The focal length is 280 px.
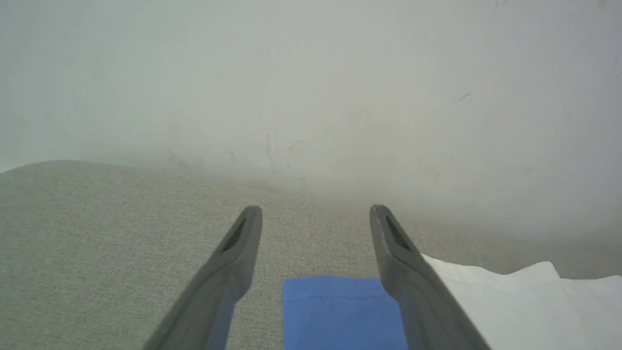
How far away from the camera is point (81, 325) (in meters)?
0.203

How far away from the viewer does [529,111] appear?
1.092 feet

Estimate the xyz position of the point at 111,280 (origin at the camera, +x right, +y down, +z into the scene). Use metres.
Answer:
(-0.165, 0.087, 0.234)

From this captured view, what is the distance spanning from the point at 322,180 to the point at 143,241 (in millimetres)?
268

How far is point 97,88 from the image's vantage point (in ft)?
1.337

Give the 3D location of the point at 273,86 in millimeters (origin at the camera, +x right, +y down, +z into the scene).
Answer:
(-49, -115, 366)

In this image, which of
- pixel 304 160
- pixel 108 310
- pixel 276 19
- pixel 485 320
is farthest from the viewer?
pixel 304 160

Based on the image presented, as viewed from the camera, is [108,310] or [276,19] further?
[276,19]

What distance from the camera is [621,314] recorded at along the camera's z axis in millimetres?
279

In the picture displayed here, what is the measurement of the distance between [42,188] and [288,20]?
0.327 metres

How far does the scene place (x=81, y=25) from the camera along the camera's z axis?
34.7 cm

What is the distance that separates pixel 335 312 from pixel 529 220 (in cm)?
42.0

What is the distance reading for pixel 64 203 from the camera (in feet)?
0.963

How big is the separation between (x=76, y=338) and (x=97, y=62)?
346 millimetres

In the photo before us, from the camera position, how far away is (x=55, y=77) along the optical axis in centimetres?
40.5

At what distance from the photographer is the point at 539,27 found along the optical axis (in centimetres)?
27.2

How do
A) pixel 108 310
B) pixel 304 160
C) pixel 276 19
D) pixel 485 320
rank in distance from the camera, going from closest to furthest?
pixel 108 310 < pixel 485 320 < pixel 276 19 < pixel 304 160

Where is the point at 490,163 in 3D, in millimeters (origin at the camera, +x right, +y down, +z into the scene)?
(262, -17, 392)

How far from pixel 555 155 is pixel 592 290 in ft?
0.586

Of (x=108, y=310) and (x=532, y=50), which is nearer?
(x=108, y=310)

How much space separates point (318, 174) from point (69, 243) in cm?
31.1

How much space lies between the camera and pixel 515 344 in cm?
23.8

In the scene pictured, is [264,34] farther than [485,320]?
Yes
